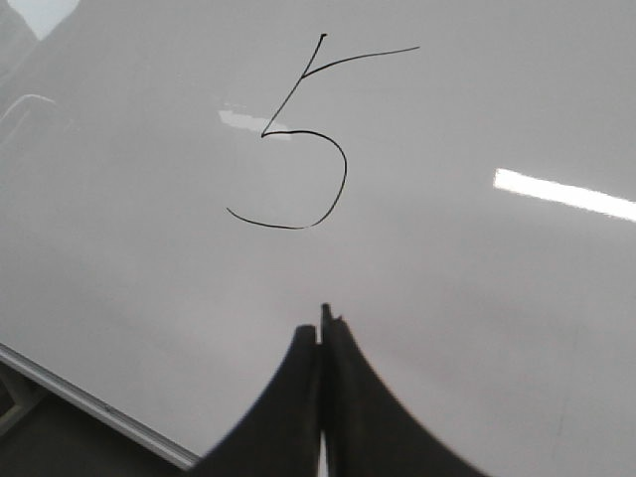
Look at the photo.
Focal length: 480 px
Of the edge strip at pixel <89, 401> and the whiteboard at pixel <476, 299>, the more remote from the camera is the edge strip.
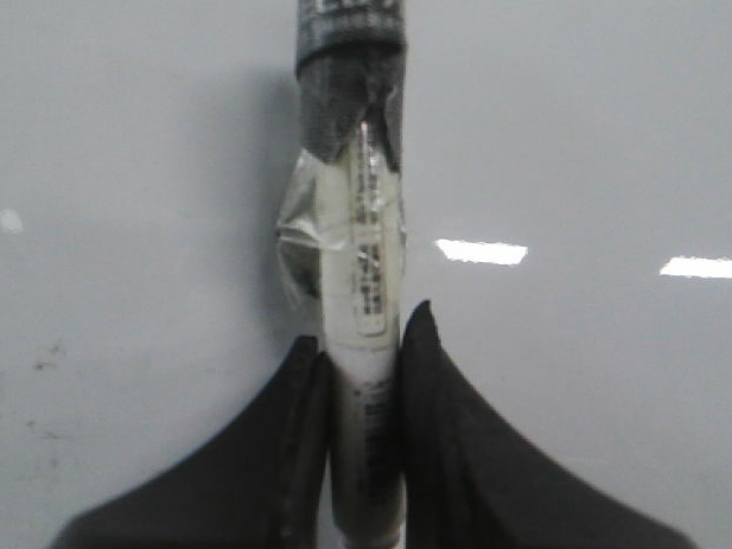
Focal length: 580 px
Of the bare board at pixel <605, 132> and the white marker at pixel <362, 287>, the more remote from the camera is the bare board.
